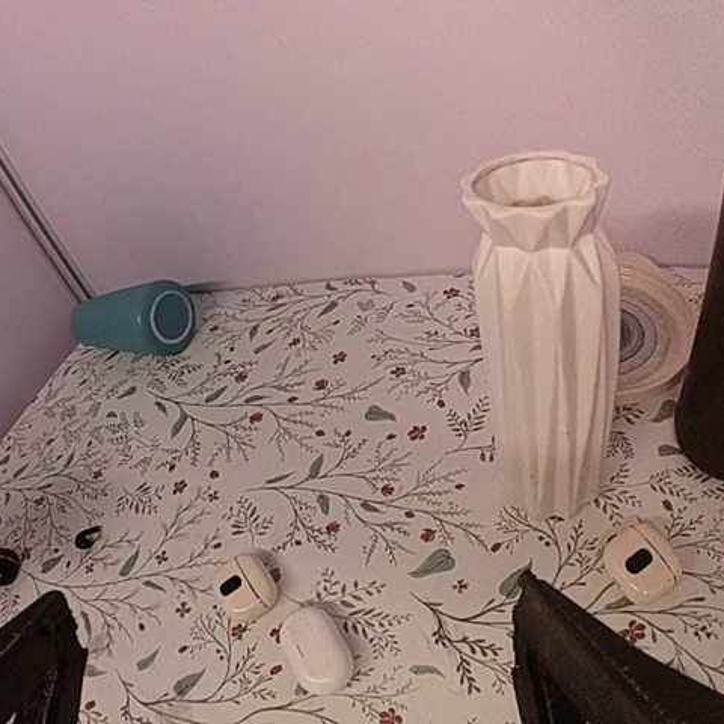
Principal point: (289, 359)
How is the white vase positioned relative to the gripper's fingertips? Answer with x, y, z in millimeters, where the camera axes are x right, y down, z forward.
(111, -91, 109)

